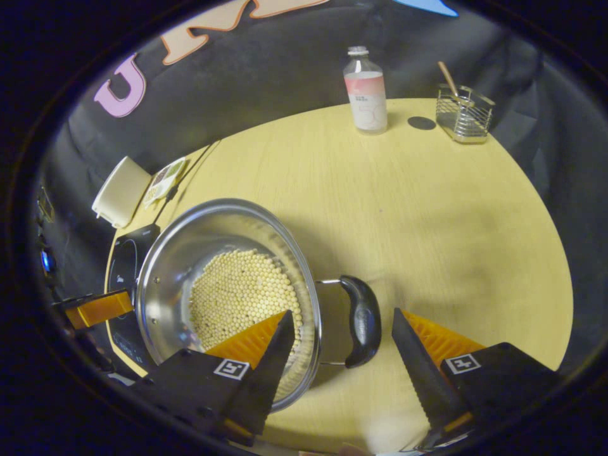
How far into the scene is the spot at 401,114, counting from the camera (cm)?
~32.2 centimeters

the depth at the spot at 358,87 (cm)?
~22.9 centimeters

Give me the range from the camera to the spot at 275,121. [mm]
~452 millimeters

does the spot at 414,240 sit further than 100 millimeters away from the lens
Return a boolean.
true

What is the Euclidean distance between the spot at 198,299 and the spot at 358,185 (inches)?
~11.6 inches

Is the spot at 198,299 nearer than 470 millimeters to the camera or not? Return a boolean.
true

